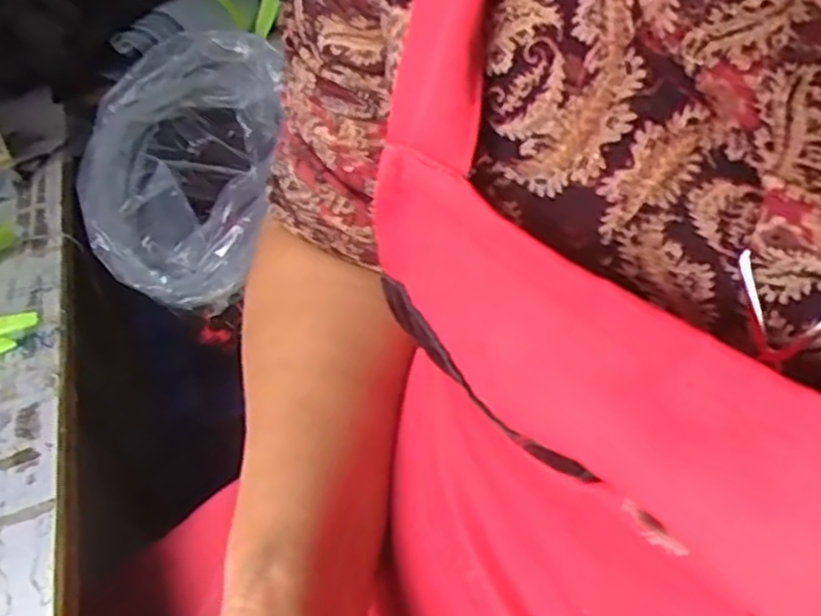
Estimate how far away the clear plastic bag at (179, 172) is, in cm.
74.9
